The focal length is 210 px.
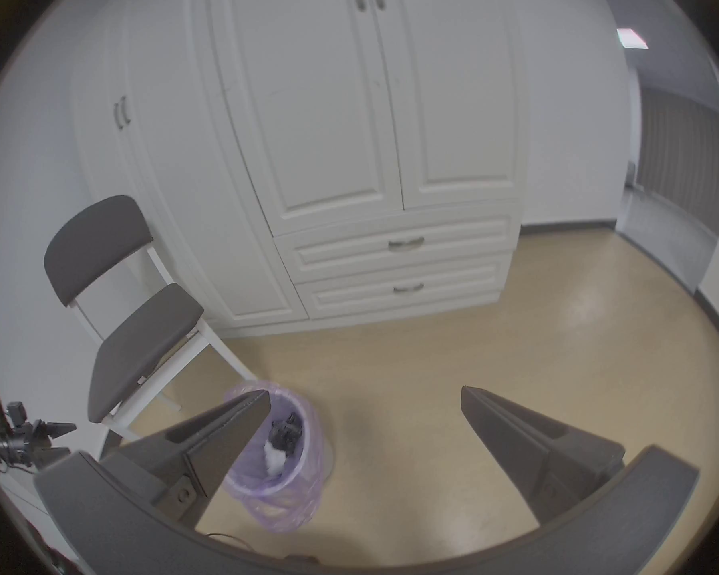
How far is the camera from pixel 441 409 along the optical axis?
52.6 cm

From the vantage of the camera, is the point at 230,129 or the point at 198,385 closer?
the point at 230,129

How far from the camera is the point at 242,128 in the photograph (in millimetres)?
407

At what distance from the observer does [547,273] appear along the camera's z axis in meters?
0.858

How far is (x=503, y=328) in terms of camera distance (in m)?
0.687

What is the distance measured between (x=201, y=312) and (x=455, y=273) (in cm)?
76.3

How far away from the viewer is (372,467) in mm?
440

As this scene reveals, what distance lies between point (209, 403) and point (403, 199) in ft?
3.322

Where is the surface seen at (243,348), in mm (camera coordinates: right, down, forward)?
(-537, 279, 861)

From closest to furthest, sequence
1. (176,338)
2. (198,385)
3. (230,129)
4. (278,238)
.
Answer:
(176,338) → (230,129) → (278,238) → (198,385)

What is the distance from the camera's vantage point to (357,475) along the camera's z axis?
0.428m

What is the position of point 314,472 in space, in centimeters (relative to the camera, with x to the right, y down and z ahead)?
(-8.2, 32.9, 28.8)

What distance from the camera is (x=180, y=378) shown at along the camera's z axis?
756 mm

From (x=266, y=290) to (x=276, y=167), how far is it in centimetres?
43.1

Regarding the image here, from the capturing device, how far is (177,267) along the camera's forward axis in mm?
655

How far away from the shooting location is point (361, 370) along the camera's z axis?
0.689 metres

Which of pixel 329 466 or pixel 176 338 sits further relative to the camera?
pixel 329 466

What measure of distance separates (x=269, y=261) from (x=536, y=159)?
4.932 ft

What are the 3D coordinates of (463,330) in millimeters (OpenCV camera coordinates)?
(397, 162, 730)

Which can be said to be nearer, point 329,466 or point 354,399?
point 329,466

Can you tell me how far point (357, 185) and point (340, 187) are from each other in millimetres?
47

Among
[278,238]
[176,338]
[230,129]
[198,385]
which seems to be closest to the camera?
[176,338]

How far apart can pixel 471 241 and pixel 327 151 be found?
1.640 feet
